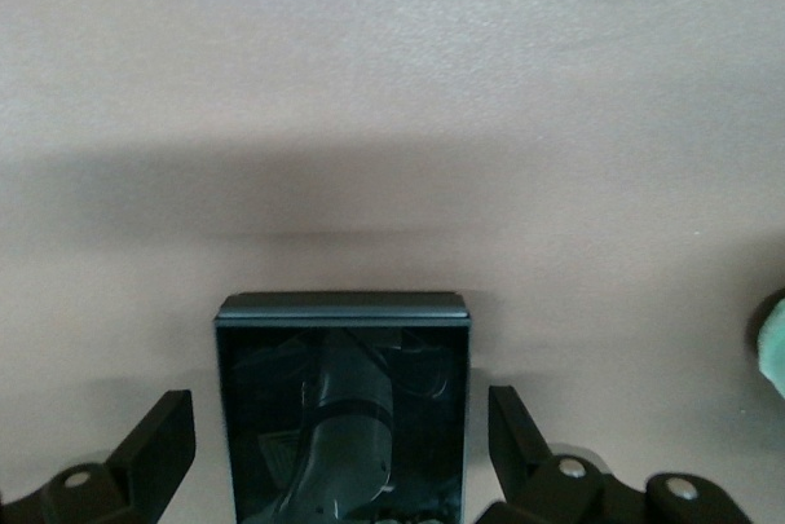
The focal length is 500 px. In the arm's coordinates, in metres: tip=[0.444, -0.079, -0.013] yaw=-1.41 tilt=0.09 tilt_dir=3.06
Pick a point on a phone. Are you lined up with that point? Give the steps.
Phone: pixel (343, 393)
Going straight down, the gripper lands at: (341, 397)
Error right in the image ≈ 0.002 m
Error up in the image ≈ 0.013 m
Image right, in the arm's axes = (cos(yaw), sin(yaw)) = (cos(-1.41), sin(-1.41)) = (0.160, -0.987)
Image up, in the arm's axes = (-sin(yaw), cos(yaw)) = (0.987, 0.160)
Move = error right × image right + error up × image up = 0.002 × (0.160, -0.987) + 0.013 × (0.987, 0.160) = (0.013, 0.000) m
Target = tip + move = (0.444, -0.079) + (0.013, 0.000) = (0.457, -0.079) m
Distance to move = √(0.013² + 0.000²) = 0.013 m
Lined up (within 0.02 m)? 0.013 < 0.02, so yes
